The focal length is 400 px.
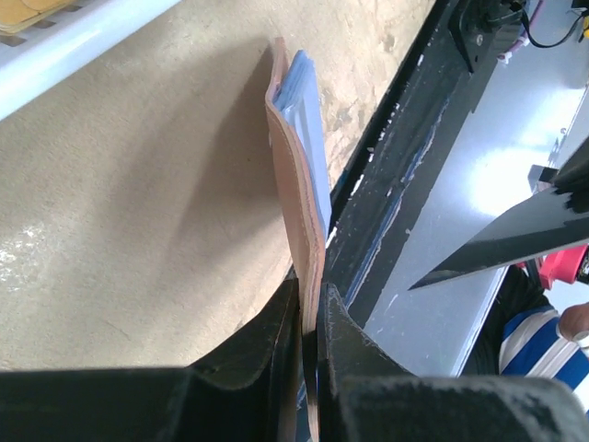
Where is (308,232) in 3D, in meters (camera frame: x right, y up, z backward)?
(0.004, -0.003, -0.113)

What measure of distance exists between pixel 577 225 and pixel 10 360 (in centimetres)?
20.6

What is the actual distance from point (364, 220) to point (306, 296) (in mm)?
214

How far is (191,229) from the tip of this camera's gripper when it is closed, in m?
0.088

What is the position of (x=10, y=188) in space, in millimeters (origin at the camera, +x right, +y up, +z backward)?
(-101, 12, -151)

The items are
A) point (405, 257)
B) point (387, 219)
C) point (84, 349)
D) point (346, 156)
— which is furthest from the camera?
point (405, 257)

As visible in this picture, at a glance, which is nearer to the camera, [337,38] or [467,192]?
[337,38]

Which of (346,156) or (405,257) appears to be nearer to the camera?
(346,156)

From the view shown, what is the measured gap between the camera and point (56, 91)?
151 millimetres

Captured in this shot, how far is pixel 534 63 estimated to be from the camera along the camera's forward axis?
1.605ft

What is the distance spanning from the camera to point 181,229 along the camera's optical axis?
0.677 ft

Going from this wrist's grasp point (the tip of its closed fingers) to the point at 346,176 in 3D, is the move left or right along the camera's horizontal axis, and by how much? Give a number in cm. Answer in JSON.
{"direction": "right", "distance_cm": 3.3}

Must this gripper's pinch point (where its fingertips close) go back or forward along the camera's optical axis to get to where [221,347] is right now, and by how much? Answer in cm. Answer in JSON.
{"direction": "back", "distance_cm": 6.1}

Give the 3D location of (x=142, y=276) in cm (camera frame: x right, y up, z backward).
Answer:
(-7.3, -2.7, -19.9)

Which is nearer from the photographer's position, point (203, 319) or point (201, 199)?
point (201, 199)

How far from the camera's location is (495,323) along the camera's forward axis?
98.0 cm

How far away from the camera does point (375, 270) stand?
1.147 ft

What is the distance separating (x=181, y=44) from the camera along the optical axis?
17.6 cm

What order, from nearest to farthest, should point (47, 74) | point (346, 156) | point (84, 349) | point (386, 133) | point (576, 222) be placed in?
point (576, 222), point (47, 74), point (84, 349), point (346, 156), point (386, 133)

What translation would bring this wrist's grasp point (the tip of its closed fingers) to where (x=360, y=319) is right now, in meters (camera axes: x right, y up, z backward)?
(0.055, -0.065, -0.211)

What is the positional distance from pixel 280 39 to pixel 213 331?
0.171 meters

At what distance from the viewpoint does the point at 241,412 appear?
1.81 inches

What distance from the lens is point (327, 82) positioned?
0.247m

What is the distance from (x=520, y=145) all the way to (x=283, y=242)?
46.4 centimetres

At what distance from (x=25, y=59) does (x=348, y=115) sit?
19.7cm

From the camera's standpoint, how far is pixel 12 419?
3.2 cm

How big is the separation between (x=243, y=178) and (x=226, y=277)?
60 mm
